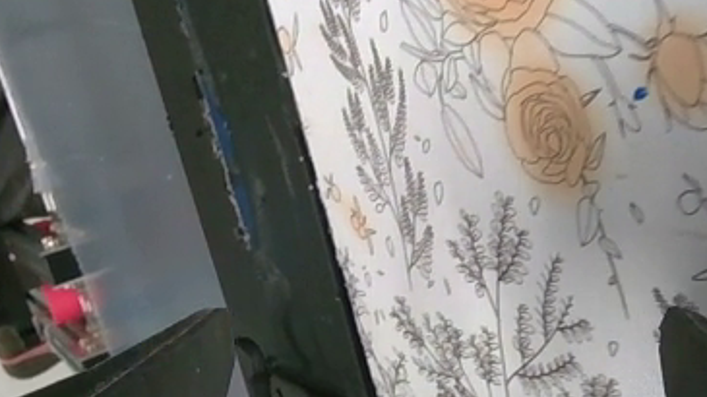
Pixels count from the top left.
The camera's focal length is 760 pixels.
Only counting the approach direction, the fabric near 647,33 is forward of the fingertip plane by 1.4in.
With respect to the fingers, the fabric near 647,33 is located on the right.
